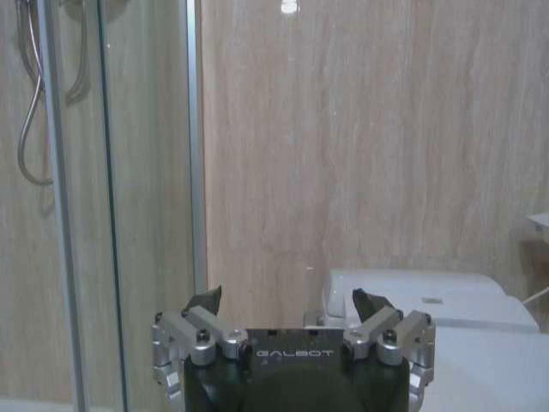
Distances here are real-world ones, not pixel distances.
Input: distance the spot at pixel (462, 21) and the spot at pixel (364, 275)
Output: Roughly 584 mm in a straight line.
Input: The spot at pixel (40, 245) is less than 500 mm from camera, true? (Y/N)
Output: N
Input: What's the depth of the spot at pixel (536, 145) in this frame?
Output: Roughly 786 mm from the viewpoint.
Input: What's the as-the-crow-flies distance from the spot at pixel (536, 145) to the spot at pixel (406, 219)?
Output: ~391 mm
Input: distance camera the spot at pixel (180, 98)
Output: Around 818 mm.
